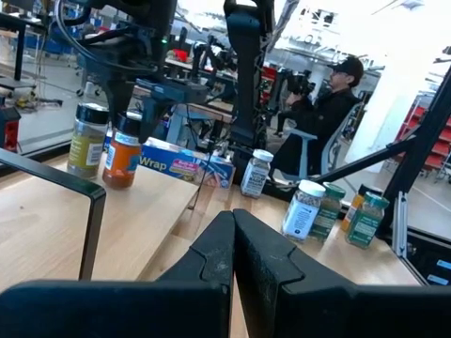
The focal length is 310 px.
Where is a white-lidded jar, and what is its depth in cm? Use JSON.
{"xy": [258, 167], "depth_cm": 68.2}
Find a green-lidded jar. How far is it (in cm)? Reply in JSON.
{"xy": [369, 215], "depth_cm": 60.7}
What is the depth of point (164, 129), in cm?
241.6
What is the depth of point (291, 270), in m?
0.063
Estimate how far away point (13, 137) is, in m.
2.056
